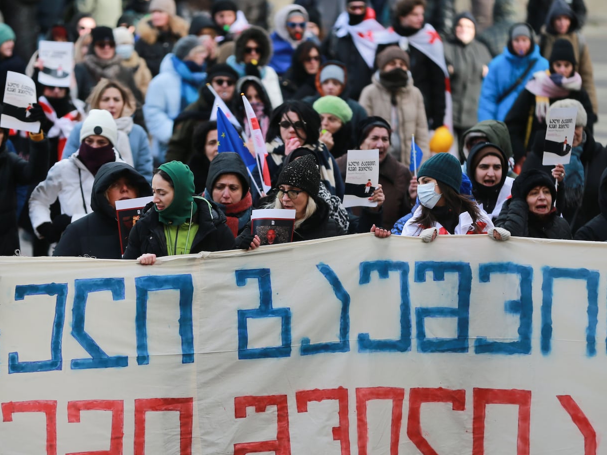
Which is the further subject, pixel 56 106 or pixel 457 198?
pixel 56 106

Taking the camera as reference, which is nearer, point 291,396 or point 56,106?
point 291,396

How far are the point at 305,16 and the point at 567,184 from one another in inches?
317

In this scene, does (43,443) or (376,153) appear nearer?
(43,443)

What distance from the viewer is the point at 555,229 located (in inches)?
544

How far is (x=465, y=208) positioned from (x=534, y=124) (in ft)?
21.9

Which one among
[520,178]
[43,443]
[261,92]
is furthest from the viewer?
[261,92]

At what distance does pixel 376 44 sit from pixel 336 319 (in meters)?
10.6

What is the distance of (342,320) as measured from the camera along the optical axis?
12040 millimetres

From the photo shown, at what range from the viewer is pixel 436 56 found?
73.1 feet

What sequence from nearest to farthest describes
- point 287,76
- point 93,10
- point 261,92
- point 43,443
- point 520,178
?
point 43,443
point 520,178
point 261,92
point 287,76
point 93,10

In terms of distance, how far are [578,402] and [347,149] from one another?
21.3 ft

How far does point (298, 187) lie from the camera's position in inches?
506

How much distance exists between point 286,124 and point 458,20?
826cm

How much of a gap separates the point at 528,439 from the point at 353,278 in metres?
1.12

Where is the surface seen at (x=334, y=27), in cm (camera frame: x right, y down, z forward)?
(30, -194, 2486)

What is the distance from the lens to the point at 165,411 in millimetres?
11816

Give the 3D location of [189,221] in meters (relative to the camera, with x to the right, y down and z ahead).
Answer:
(-0.56, -0.03, 12.61)

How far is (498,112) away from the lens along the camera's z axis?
2189 centimetres

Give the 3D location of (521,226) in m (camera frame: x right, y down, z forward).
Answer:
(1.16, 0.00, 13.64)

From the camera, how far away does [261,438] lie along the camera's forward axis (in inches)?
466

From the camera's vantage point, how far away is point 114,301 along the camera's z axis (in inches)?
470

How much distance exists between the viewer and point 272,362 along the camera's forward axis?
39.3 ft
